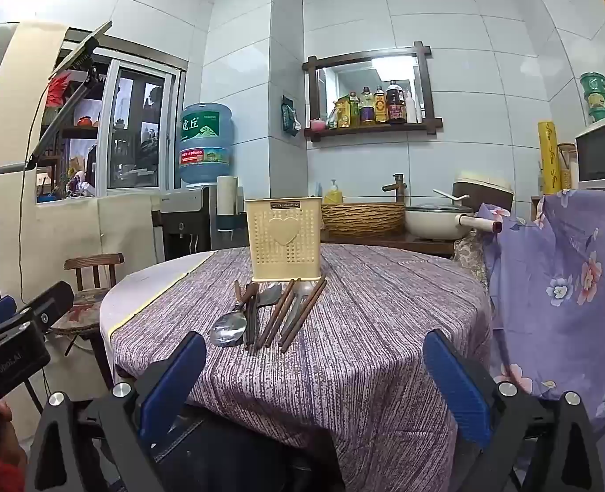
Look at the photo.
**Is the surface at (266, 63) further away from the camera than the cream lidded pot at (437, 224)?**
Yep

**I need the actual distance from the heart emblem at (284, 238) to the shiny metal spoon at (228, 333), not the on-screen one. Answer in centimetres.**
24.7 cm

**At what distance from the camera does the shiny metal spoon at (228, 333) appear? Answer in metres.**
0.279 m

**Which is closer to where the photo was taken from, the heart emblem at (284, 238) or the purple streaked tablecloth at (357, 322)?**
The purple streaked tablecloth

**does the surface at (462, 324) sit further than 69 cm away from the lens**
Nope

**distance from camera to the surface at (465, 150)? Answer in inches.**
45.6 in

